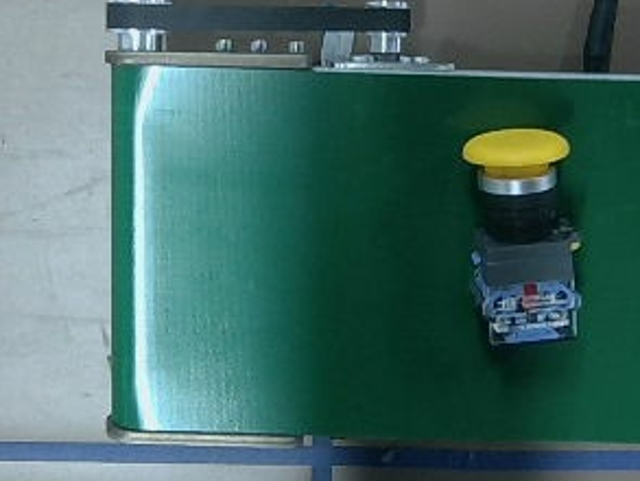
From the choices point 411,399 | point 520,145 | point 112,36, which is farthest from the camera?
point 112,36

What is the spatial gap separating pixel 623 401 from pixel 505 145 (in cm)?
11.7

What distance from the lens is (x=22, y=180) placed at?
0.47 meters

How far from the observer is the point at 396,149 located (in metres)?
0.40

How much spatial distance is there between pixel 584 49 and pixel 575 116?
3.02 inches

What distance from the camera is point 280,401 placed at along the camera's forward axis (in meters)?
0.41

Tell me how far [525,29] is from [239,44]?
0.453ft

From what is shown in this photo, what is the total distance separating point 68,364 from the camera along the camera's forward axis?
1.605 ft

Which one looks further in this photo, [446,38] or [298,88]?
[446,38]

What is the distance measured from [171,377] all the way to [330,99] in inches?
5.07

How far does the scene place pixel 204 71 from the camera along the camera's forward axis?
0.39 meters

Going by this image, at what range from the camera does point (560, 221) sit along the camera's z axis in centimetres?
40.1

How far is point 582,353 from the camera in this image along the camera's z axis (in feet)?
1.36

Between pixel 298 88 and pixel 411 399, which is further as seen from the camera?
pixel 411 399

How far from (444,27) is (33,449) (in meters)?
0.28

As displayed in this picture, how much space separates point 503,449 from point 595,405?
0.303 feet

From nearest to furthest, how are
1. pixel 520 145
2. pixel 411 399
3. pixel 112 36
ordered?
pixel 520 145
pixel 411 399
pixel 112 36

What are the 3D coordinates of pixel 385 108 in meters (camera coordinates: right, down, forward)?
(0.025, -0.051, 0.391)

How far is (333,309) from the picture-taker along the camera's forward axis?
16.04 inches

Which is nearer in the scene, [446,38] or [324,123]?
[324,123]

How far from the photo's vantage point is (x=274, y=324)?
40.8 centimetres

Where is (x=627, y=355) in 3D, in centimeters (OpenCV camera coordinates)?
(12.3, 4.5, 41.5)

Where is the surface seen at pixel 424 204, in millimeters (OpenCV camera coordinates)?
(41, -14, 400)
